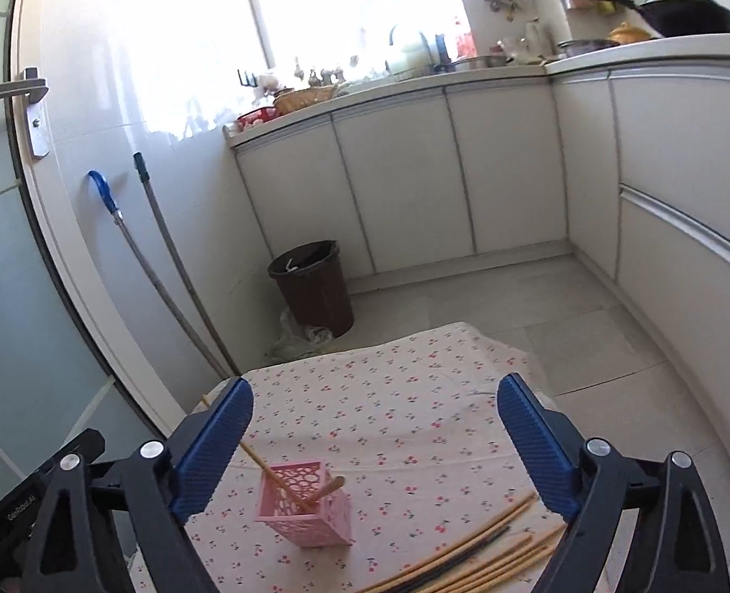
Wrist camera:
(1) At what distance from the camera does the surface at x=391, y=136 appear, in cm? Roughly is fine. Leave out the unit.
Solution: 105
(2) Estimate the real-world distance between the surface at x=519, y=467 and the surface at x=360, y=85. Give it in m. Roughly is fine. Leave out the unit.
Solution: 1.67
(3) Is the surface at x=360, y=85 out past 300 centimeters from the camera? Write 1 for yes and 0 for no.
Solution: 0
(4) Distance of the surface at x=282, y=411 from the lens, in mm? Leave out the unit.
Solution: 542
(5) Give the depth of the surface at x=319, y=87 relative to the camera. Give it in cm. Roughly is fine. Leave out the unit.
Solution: 110
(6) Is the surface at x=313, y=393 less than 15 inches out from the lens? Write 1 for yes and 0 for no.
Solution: 0
